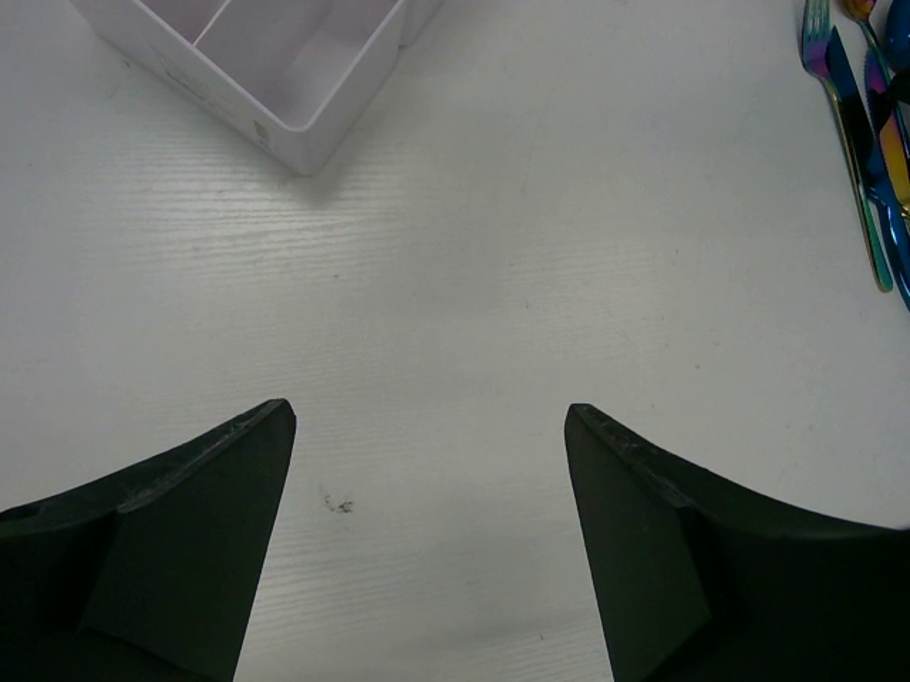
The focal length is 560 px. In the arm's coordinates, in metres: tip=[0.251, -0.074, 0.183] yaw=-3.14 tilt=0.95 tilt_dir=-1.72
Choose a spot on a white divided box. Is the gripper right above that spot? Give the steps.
White divided box: at (289, 71)
Spot straight below the gripper: (381, 393)
Gap right in the image ≈ -0.054 m
Gap up in the image ≈ 0.177 m
Image right, in the arm's axes = (cos(yaw), sin(yaw)) = (cos(-3.14), sin(-3.14)) = (-1.000, -0.002)
Image up, in the arm's axes = (-sin(yaw), cos(yaw)) = (0.002, -1.000)
Move = gap right * image right + gap up * image up = -0.054 * (-1.000, -0.002) + 0.177 * (0.002, -1.000) = (0.054, -0.177) m
Goal = tip + move = (0.251, -0.074) + (0.054, -0.177) = (0.305, -0.251) m
Length of the move = sqrt(0.054^2 + (-0.177)^2) = 0.185 m
Lined up (within 0.02 m)? 0.185 >= 0.02, so no
